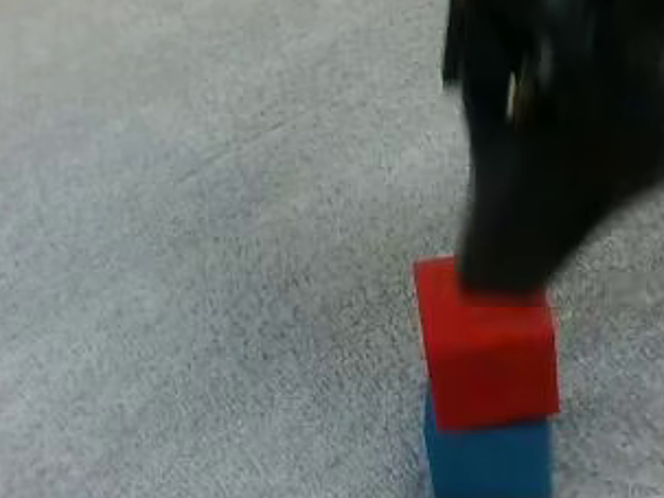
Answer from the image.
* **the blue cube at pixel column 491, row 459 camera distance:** 41 cm.
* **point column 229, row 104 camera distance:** 60 cm.
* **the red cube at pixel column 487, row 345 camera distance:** 38 cm.
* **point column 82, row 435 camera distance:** 48 cm.
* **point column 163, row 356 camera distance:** 50 cm.
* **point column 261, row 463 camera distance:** 46 cm.
